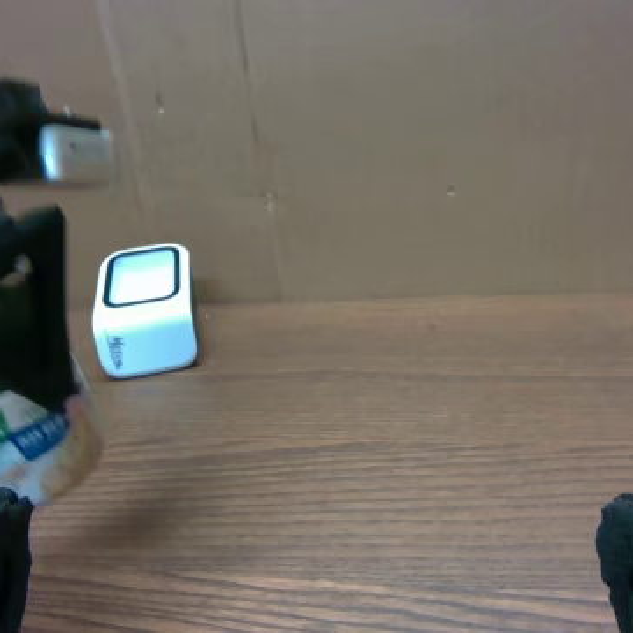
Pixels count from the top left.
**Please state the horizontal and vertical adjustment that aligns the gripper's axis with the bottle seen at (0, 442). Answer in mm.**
To center the bottle seen at (0, 442) on the tool axis, the gripper moves 130 millimeters left and 67 millimeters down.

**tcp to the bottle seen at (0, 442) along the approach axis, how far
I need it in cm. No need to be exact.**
About 11 centimeters, forward only.

